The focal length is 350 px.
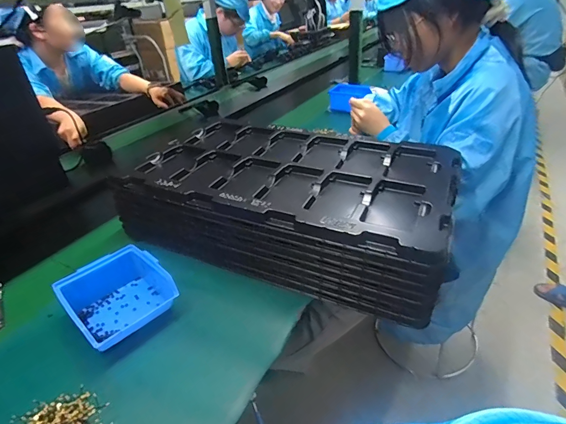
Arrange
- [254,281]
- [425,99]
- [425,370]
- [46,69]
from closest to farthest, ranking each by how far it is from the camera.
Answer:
[254,281] → [425,99] → [425,370] → [46,69]

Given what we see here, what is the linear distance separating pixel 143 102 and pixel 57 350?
111.1cm

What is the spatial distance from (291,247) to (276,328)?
11.3cm

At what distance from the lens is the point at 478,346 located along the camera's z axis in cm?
119.8

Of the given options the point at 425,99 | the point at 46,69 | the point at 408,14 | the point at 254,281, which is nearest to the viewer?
the point at 254,281

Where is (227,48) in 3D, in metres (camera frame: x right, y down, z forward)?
(-0.324, -0.951, 2.039)

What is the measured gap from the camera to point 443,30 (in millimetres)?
719

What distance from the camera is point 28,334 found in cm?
49.5

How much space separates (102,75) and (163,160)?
1047 millimetres

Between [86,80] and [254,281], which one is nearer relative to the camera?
[254,281]

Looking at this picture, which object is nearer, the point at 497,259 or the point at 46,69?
the point at 497,259

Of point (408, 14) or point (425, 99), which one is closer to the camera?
point (408, 14)

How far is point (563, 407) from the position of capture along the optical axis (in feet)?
3.338

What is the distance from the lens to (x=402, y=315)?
1.577 feet

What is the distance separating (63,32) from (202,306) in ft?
4.590

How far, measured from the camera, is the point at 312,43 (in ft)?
8.112

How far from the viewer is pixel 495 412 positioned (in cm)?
28.9

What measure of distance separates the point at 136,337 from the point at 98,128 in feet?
3.251

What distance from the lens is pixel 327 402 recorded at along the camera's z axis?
1.148 meters

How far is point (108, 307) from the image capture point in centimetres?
52.3

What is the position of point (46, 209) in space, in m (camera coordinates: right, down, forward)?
(-0.665, -0.007, 0.991)

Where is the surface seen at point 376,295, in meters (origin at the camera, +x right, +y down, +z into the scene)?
(0.128, 0.114, 0.483)

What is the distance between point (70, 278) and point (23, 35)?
1265 millimetres
